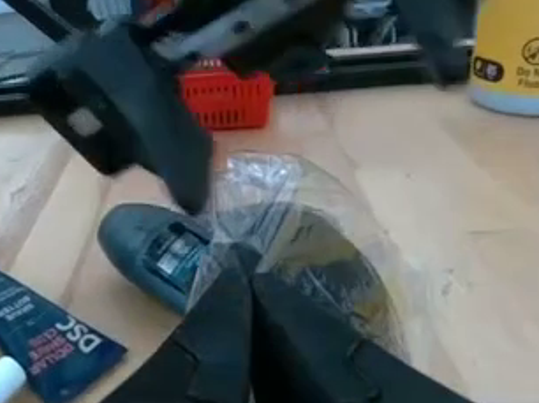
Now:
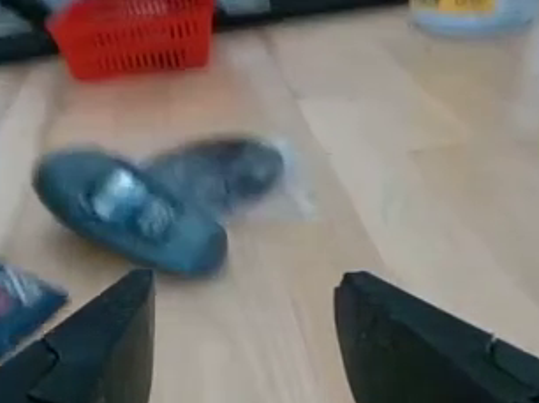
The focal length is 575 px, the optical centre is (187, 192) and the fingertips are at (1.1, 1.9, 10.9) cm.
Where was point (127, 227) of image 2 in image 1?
[189, 289]
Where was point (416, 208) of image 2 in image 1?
[477, 292]
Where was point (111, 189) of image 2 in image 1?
[174, 248]
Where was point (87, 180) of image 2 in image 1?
[150, 237]
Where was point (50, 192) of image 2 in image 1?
[113, 246]
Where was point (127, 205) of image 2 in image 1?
[189, 265]
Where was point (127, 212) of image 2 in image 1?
[189, 272]
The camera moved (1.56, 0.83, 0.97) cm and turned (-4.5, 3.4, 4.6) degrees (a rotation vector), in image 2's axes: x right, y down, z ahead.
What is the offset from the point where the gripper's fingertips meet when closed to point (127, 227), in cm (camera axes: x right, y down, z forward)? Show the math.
Match in image 1: (189, 289)
Lens distortion: small
With the camera's turn undone = (189, 289) rotated by (4.5, -3.4, -4.6) degrees = (161, 244)
Shift in x = 161 - 127 = 34 px
Pixels from centre = 161 - 187 = -26 px
Depth = (focal length * move right - pixels from centre * move ahead) / shift = (575 * 1.56 - (-26) * 0.97) / 34 = (897 - (-25.22)) / 34 = 922.22 / 34 = 27.1 cm
Right of the camera = (x - centre x) * depth / focal length = (127 - 187) * 27.1 / 575 = -2.8 cm
Down from the camera = (y - centre y) * depth / focal length = (227 - 192) * 27.1 / 575 = 1.6 cm
Offset = (right, down, depth) - fingertips = (-2.8, 1.6, 27.1) - (1.1, 1.9, 10.9) = (-3.9, -0.3, 16.2) cm
Would the fingertips close on that exact spot? no
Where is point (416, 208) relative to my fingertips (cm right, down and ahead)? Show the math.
Match in image 1: (477, 292)
Lens distortion: small
With the camera's turn undone = (477, 292) rotated by (4.5, -3.4, -4.6) degrees = (438, 223)
Shift in x = 438 - 416 = 22 px
Pixels from centre = 438 - 187 = 251 px
Depth = (focal length * move right - pixels from centre * move ahead) / shift = (575 * 1.56 - 251 * 0.97) / 22 = (897 - 243.47) / 22 = 653.53 / 22 = 29.7 cm
Right of the camera = (x - centre x) * depth / focal length = (416 - 187) * 29.7 / 575 = 11.8 cm
Down from the camera = (y - centre y) * depth / focal length = (208 - 192) * 29.7 / 575 = 0.8 cm
Offset = (right, down, depth) - fingertips = (11.8, 0.8, 29.7) - (1.1, 1.9, 10.9) = (10.7, -1.1, 18.8) cm
Would the fingertips close on that exact spot? no
